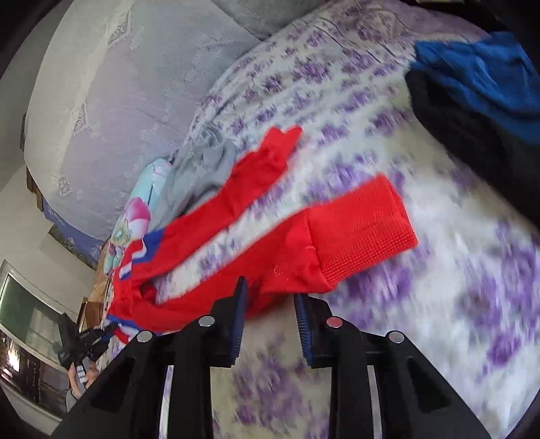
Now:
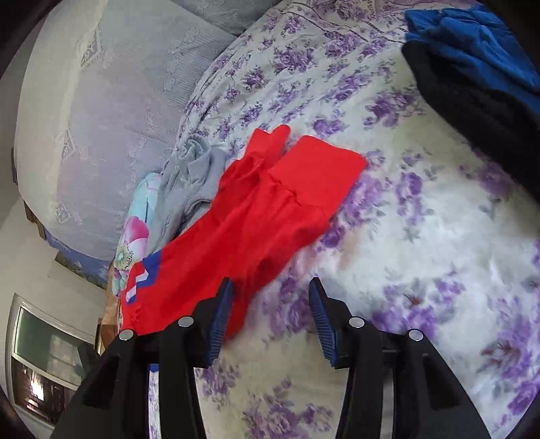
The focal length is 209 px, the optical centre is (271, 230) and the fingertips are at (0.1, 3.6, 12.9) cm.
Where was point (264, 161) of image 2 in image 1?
[276, 155]
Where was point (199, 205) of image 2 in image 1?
[209, 189]
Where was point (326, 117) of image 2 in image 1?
[334, 124]
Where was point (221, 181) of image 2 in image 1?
[234, 168]
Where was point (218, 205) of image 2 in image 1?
[229, 189]
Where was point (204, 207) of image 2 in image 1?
[213, 191]
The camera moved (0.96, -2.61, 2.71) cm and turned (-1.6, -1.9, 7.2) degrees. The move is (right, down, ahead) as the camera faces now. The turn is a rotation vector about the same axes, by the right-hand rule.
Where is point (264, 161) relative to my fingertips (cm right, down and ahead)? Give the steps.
Match in image 1: (276, 155)
Lens distortion: too large to triangulate
Depth ~ 19.2 cm
Right of the camera ~ -0.7 cm
Down from the camera ~ -6.6 cm
Offset = (right, down, depth) - fingertips = (-0.7, -6.6, 19.2) - (0.1, 3.6, 12.9) = (-0.8, -10.2, 6.3) cm
Between the fingers? no
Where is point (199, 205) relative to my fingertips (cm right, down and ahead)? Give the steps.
Match in image 1: (209, 189)
Lens distortion: small
With the camera's turn undone = (209, 189) rotated by (1.6, 1.9, -7.2) degrees = (211, 191)
Disparity in y = 191 - 205 = -14 px
Pixels from centre = 191 - 230 = -39 px
Depth = (focal length * move down - pixels from centre * move ahead) / disparity = (209 * (-2.61) - (-39) * 2.71) / (-14) = (-545.49 - (-105.69)) / (-14) = -439.8 / (-14) = 31.4 cm
Right of the camera ~ -11.4 cm
Down from the camera ~ -4.0 cm
Offset = (right, down, depth) - fingertips = (-11.4, -4.0, 31.4) - (0.1, 3.6, 12.9) = (-11.5, -7.6, 18.5) cm
Between the fingers? no
